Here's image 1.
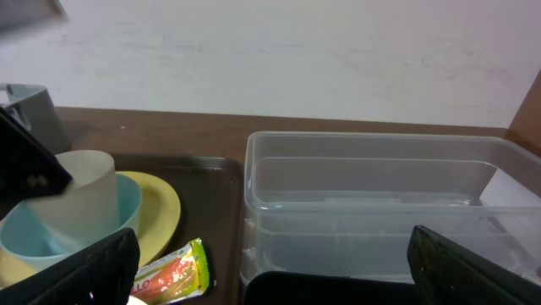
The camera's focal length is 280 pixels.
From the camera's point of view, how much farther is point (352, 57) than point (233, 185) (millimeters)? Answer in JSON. {"answer_mm": 160}
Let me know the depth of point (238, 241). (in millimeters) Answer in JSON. {"answer_mm": 290}
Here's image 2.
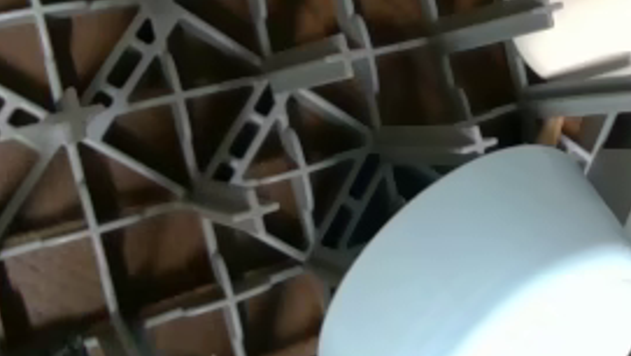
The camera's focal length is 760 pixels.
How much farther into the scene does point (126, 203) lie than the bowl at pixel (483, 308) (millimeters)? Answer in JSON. {"answer_mm": 73}
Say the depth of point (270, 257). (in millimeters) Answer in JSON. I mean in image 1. {"answer_mm": 263}
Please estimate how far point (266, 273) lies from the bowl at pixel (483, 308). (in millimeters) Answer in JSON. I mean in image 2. {"answer_mm": 107}
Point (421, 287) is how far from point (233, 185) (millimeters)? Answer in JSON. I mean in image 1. {"answer_mm": 321}
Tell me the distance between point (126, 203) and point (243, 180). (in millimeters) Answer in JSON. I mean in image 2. {"answer_mm": 41}
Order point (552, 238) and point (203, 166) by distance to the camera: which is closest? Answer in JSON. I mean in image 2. {"answer": "point (552, 238)"}
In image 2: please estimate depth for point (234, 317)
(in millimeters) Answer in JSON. {"answer_mm": 292}
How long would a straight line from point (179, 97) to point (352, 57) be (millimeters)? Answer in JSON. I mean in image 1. {"answer_mm": 374}
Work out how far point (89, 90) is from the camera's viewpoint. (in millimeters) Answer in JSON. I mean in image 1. {"answer_mm": 592}
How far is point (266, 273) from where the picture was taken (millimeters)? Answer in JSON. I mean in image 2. {"answer_mm": 296}
